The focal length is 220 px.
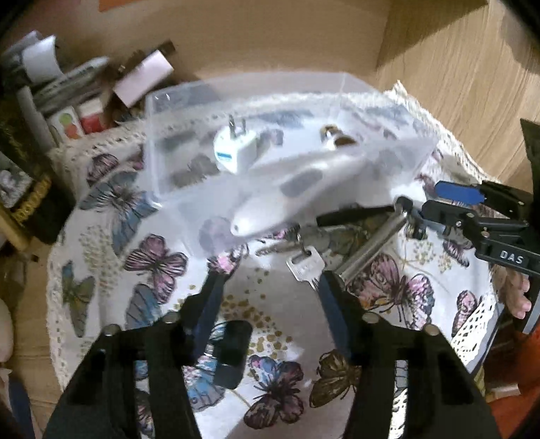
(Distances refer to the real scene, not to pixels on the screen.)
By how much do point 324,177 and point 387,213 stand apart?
9.9 cm

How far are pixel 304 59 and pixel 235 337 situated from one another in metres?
0.423

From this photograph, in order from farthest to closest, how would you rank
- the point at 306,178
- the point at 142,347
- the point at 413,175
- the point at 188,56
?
the point at 188,56
the point at 413,175
the point at 306,178
the point at 142,347

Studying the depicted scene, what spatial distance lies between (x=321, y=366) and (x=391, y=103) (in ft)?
0.886

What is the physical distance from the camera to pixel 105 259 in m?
0.140

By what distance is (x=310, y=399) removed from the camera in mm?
99

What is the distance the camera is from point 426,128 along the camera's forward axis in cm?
17.0

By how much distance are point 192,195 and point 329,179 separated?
9.0 centimetres

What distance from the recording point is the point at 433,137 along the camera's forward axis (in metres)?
0.160

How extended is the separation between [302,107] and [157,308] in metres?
0.318

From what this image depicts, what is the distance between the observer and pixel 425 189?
0.221 metres

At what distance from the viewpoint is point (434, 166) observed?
10.00 inches

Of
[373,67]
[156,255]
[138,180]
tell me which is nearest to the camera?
[156,255]

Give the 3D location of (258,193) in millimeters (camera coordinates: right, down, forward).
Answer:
(-6, -14, 119)

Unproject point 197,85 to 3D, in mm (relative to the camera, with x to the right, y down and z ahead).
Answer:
(-74, -137, 182)

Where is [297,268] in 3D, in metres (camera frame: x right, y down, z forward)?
(0.020, 0.036, 0.153)

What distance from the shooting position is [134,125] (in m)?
0.193

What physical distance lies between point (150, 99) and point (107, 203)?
0.108 meters

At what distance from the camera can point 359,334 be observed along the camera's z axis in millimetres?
66

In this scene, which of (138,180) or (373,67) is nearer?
(138,180)

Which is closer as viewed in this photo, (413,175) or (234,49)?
(413,175)

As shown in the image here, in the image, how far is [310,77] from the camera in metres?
0.230

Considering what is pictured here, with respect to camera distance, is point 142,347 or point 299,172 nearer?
point 142,347
